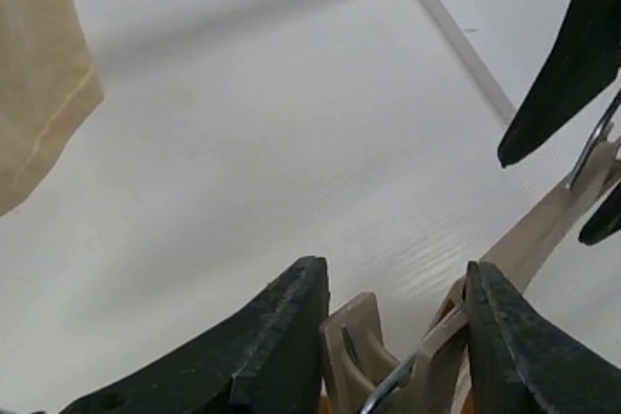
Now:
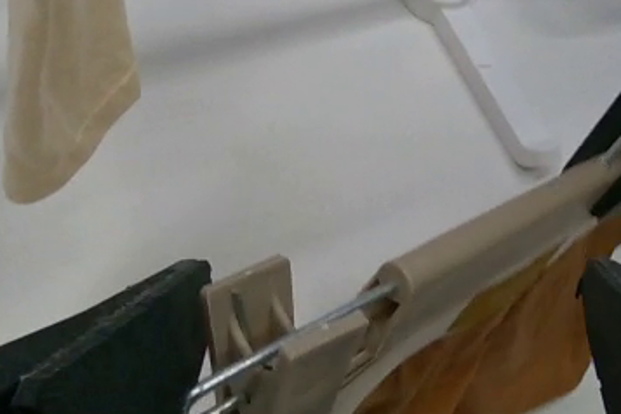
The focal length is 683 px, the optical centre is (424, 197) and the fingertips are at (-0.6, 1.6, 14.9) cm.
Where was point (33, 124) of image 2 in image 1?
out of view
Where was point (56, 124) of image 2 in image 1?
[6, 137]
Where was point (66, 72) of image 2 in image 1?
[10, 83]
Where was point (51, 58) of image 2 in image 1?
out of view
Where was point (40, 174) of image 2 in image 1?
out of view
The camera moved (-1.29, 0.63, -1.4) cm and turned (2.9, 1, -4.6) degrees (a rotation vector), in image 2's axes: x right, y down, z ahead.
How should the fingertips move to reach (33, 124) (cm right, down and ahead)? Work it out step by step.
In image 1: out of view, so can't triangulate
Depth by eye ≈ 23.5 cm
Right of the camera = (x − centre x) × depth ÷ focal length = (33 − 424) × 23.5 ÷ 683 = -13.5 cm
Down from the camera = (y − centre y) × depth ÷ focal length = (124 − 197) × 23.5 ÷ 683 = -2.5 cm
Offset = (right, down, depth) − fingertips = (-13.5, -2.5, 23.5) − (-0.6, 1.6, 14.9) = (-12.9, -4.1, 8.6) cm
Would closing now pinch that exact spot? no
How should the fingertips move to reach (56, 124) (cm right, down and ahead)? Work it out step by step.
In image 1: (6, 137)
Lens distortion: small
With the camera's turn undone = (6, 137) rotated by (-2.9, -1, 4.6) degrees = (-4, 137)
Parallax in x = -4 − 56 = -60 px
Pixels from centre = -4 − 424 = -428 px
Depth = (focal length × move right − pixels from centre × move ahead) ÷ parallax = (683 × (-1.29) − (-428) × (-1.4)) ÷ (-60) = (-881.07 − 599.2) ÷ (-60) = -1480.27 ÷ (-60) = 24.7 cm
Right of the camera = (x − centre x) × depth ÷ focal length = (56 − 424) × 24.7 ÷ 683 = -13.3 cm
Down from the camera = (y − centre y) × depth ÷ focal length = (124 − 197) × 24.7 ÷ 683 = -2.6 cm
Offset = (right, down, depth) − fingertips = (-13.3, -2.6, 24.7) − (-0.6, 1.6, 14.9) = (-12.7, -4.2, 9.8) cm
Would closing now pinch that exact spot? no
